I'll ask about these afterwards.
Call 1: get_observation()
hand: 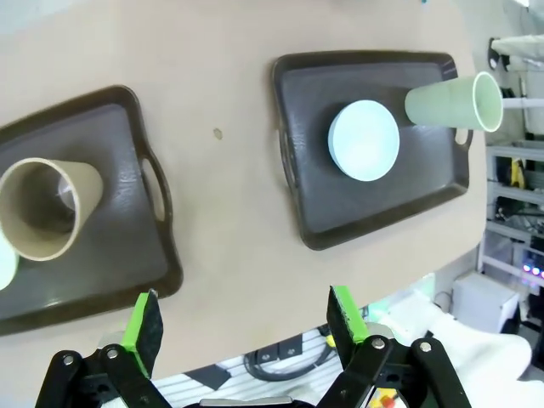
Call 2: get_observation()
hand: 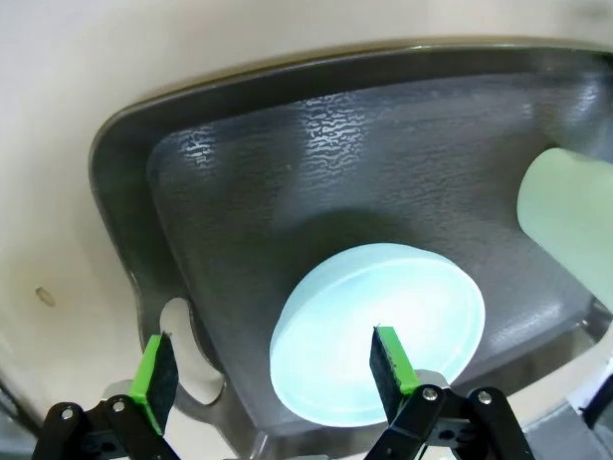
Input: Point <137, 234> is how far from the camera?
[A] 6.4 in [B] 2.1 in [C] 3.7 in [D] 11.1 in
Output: A
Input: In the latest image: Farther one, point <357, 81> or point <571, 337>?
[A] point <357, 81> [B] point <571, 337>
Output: B
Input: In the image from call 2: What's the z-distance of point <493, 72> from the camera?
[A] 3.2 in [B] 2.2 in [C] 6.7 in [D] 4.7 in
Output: C
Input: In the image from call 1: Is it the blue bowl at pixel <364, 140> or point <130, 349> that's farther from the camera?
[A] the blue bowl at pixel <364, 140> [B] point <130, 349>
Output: A
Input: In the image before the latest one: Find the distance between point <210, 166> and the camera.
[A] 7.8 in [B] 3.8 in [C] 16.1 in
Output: C
